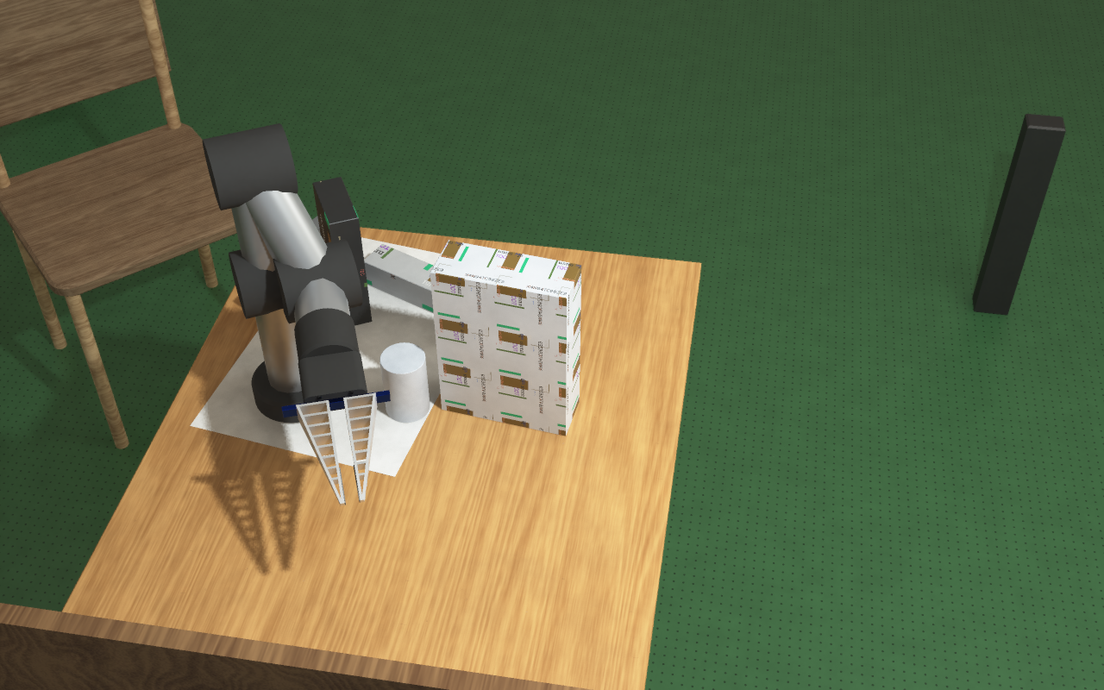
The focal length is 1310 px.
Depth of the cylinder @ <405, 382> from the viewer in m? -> 1.59 meters
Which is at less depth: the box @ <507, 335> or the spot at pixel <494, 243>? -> the box @ <507, 335>
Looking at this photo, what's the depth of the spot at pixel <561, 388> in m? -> 1.57 meters
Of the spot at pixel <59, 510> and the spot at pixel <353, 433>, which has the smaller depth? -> the spot at pixel <353, 433>
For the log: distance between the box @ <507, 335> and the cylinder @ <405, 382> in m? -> 0.15 meters
